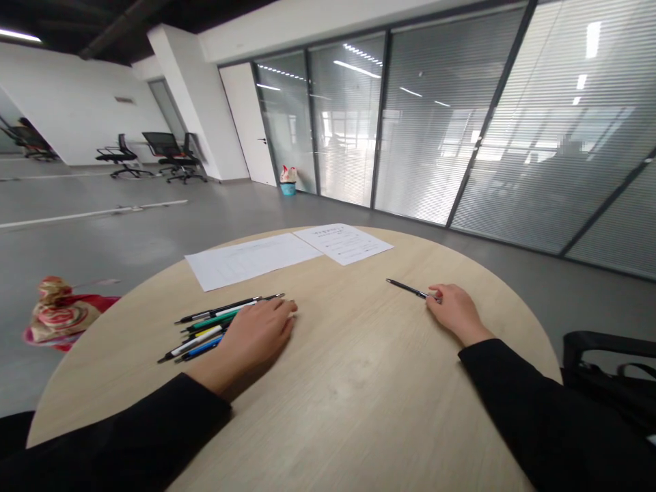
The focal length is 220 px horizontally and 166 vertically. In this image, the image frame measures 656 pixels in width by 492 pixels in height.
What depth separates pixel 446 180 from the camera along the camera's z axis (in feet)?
13.872

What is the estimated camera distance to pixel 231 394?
307 millimetres

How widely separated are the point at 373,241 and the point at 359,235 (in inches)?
2.51

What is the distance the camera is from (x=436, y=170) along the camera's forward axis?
4.918 metres

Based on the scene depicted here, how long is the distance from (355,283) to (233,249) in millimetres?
383

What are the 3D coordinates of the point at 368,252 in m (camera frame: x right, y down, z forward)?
(0.128, 0.024, 0.661)

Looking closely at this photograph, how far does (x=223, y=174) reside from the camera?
548.6 cm

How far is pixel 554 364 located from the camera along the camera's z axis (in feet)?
0.959

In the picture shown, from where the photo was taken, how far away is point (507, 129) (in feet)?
19.277

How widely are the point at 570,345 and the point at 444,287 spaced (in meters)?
0.489

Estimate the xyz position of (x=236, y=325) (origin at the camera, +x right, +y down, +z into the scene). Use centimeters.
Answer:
(-13.2, 15.7, 35.8)

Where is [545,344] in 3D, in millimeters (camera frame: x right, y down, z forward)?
(393, 240, 328)

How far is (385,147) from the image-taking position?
263.1cm

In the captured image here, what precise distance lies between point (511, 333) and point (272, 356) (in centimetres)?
42.6

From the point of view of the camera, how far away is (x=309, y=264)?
619 millimetres

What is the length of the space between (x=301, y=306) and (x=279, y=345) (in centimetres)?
12.4

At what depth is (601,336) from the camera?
450mm
